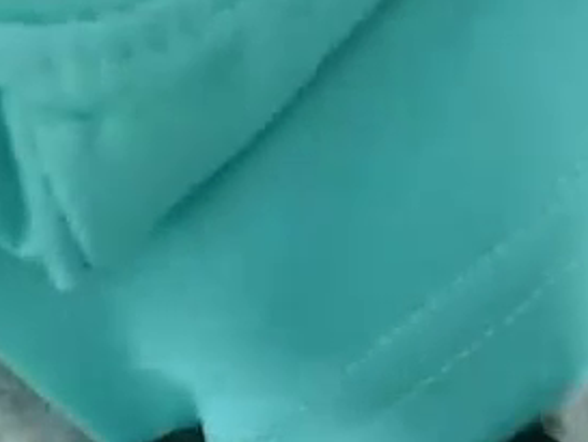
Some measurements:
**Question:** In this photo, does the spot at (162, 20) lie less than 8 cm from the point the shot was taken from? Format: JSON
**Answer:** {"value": false}

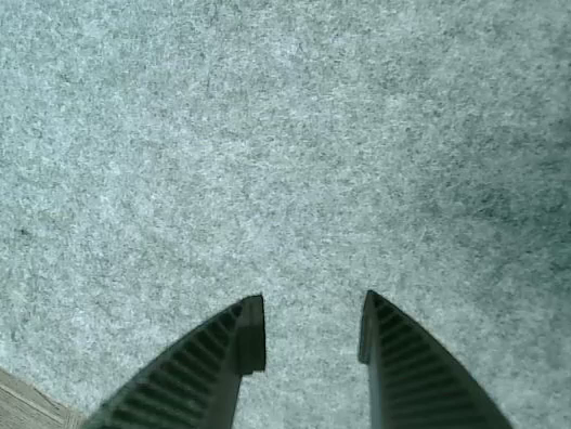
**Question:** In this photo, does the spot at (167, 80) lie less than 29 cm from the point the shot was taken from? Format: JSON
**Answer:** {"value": true}

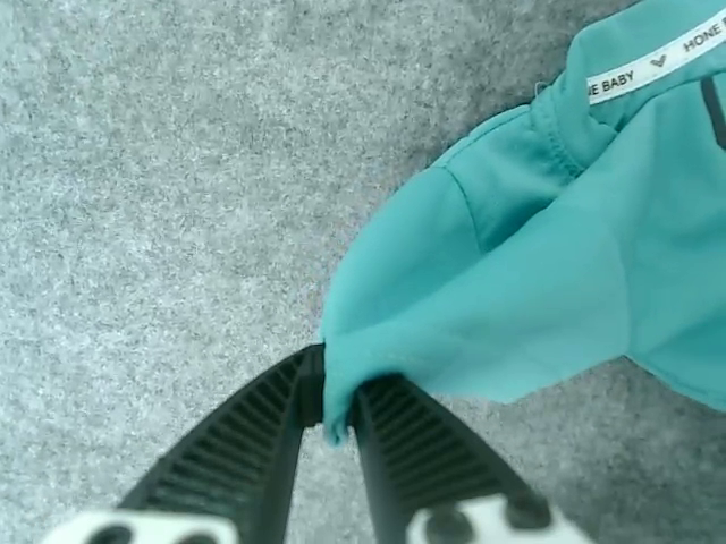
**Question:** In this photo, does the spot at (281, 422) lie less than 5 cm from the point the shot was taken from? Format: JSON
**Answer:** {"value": false}

